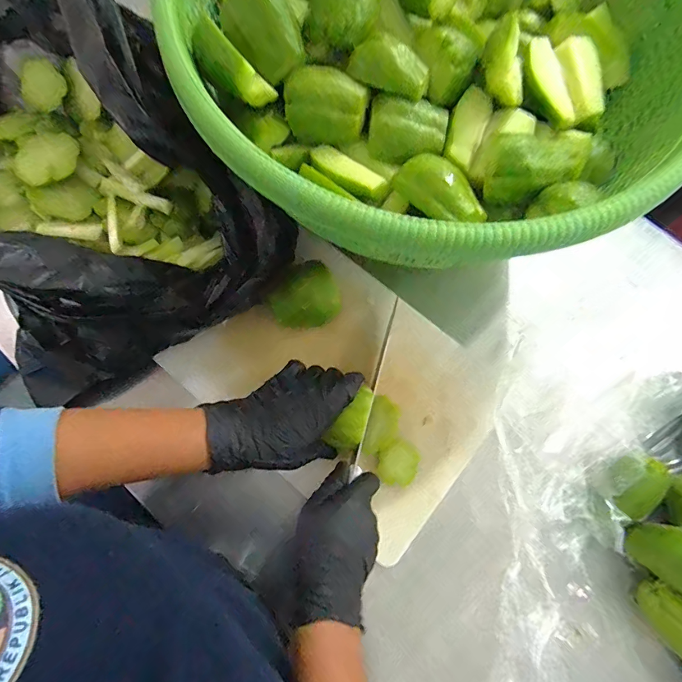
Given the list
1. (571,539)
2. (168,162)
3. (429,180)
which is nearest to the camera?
(429,180)

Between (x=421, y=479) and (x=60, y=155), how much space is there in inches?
19.86

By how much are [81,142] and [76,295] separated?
16.7 centimetres

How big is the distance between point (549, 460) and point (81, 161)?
55.6cm

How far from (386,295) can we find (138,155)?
0.994 feet

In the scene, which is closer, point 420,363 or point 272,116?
point 272,116

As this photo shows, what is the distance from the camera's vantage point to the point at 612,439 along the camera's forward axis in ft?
1.392

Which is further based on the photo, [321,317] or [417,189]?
[321,317]

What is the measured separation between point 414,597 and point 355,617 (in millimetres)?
146

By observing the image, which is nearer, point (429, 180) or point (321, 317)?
point (429, 180)

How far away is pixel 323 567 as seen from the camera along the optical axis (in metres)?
0.343

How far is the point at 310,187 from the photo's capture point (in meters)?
0.279

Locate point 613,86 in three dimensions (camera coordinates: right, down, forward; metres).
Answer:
(0.296, -0.277, 0.439)

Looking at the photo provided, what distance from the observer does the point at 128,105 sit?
1.072 feet

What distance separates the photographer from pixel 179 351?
469mm

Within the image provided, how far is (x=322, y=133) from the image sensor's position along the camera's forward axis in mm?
351

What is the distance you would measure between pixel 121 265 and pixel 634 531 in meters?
0.587

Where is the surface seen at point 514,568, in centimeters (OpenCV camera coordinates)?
(16.7, 22.0, 39.0)

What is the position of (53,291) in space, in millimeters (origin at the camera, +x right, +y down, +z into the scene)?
(-266, -46, 374)

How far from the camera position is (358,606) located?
0.345 m

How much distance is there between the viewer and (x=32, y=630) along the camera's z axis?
169 millimetres

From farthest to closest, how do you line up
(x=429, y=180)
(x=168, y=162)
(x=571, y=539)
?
1. (x=571, y=539)
2. (x=168, y=162)
3. (x=429, y=180)

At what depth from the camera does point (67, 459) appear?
0.986 ft
